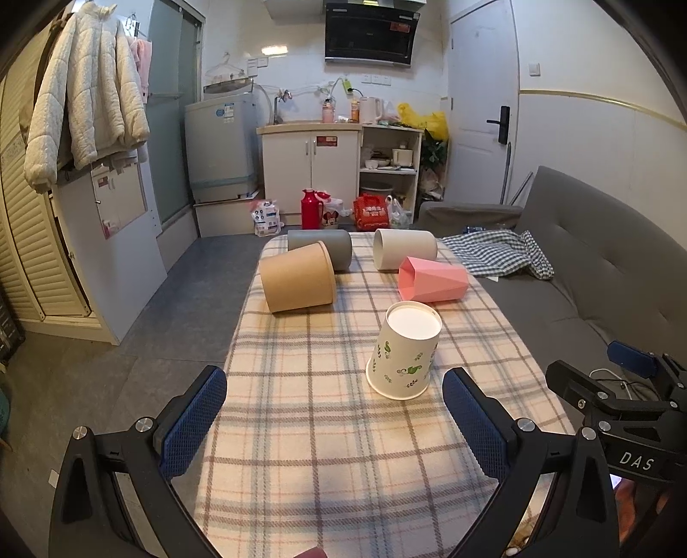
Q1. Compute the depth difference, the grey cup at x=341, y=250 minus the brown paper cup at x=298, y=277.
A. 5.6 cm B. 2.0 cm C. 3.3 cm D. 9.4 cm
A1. D

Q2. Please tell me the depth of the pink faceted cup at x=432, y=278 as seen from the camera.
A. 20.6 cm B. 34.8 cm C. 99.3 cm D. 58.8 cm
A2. B

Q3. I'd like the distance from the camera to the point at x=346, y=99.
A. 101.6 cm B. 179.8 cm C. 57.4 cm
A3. B

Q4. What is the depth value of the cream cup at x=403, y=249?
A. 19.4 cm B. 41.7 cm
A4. B

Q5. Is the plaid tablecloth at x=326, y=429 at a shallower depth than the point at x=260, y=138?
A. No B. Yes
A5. B

